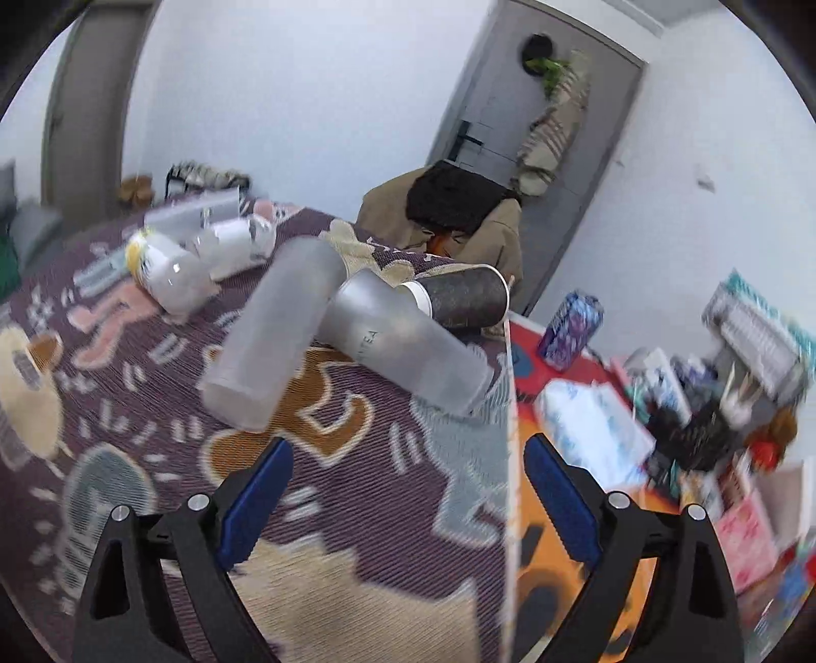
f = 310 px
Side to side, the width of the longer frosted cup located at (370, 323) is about 0.069 m.
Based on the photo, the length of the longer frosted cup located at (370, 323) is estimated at 0.154 m.
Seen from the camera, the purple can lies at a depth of 0.380 m.
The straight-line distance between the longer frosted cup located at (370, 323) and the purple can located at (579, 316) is 0.290 m.
